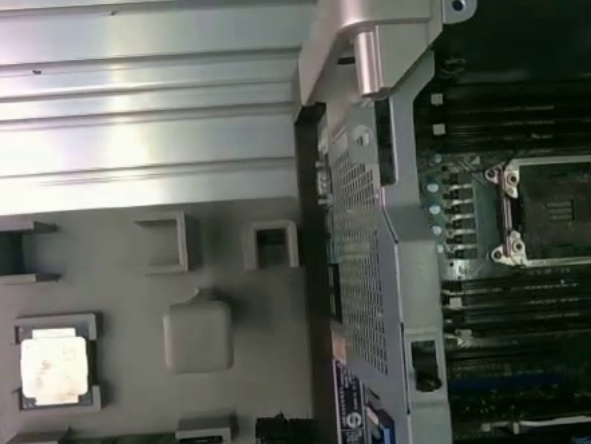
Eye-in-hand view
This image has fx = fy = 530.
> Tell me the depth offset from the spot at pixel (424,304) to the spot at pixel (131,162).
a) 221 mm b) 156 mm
b
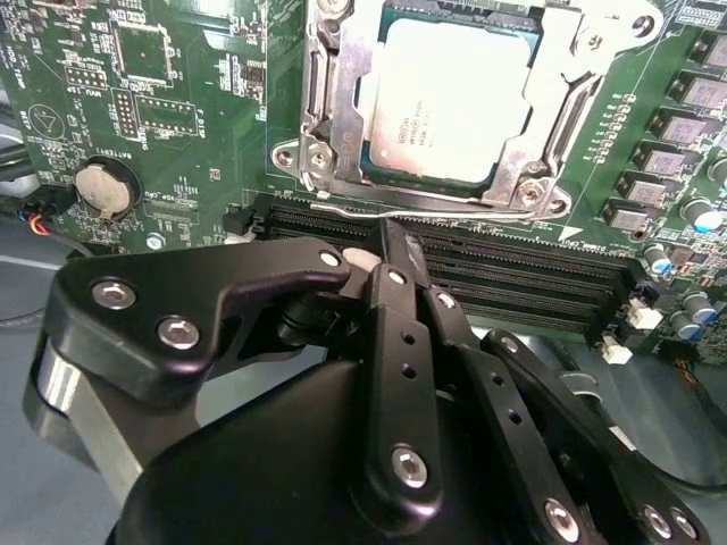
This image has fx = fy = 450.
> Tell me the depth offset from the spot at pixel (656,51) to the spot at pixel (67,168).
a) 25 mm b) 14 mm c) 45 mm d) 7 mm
c
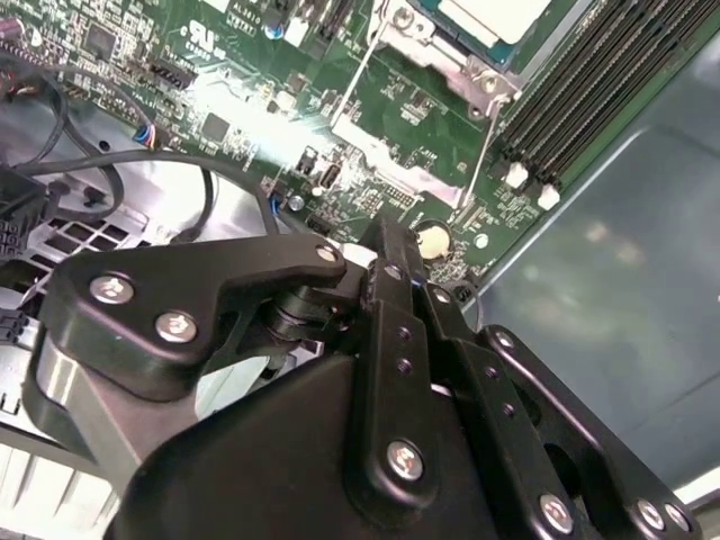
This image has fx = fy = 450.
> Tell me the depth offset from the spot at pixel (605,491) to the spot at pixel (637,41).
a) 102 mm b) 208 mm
a
